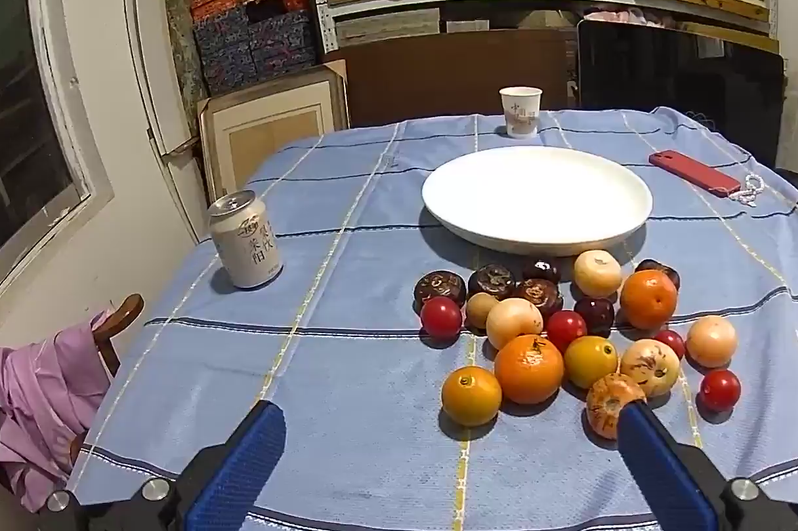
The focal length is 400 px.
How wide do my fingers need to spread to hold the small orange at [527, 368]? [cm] 4 cm
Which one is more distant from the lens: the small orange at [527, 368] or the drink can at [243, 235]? the drink can
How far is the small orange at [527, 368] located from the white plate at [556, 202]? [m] 0.27 m
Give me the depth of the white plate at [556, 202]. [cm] 46 cm
